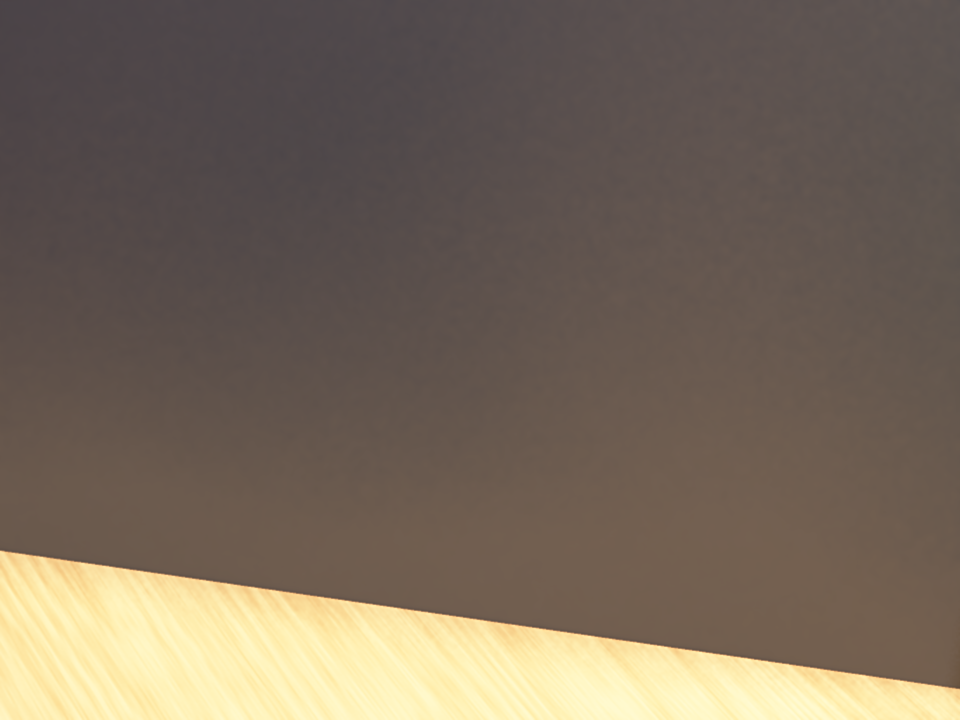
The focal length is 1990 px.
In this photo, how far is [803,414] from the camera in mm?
448

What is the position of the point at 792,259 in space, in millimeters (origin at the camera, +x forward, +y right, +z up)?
(425, 67, 21)

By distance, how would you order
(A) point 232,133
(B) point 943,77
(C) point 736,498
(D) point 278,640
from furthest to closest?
(D) point 278,640
(C) point 736,498
(A) point 232,133
(B) point 943,77

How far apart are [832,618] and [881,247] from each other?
0.352ft

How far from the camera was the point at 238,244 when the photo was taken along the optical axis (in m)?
0.452

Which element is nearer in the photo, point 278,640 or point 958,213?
point 958,213

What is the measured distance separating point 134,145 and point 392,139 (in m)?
0.060

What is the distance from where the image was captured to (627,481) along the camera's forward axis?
47.0 centimetres

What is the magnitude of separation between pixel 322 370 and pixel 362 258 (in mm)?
35

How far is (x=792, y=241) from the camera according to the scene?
1.385 feet

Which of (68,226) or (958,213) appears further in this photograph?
(68,226)

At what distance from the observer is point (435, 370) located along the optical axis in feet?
1.516

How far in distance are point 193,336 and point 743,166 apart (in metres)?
0.140

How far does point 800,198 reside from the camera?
415 millimetres

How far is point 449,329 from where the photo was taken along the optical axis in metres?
0.454

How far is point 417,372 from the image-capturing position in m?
0.464

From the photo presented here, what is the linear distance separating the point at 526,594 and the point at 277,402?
0.263ft

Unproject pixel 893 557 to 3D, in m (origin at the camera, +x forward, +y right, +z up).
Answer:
(0.467, 0.097, -0.046)

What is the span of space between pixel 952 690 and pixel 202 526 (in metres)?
0.192

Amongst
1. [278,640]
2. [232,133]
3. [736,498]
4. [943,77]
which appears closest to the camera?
[943,77]

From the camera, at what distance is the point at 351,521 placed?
19.51 inches

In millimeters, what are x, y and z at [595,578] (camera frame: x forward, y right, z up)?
(490, 28, -54)
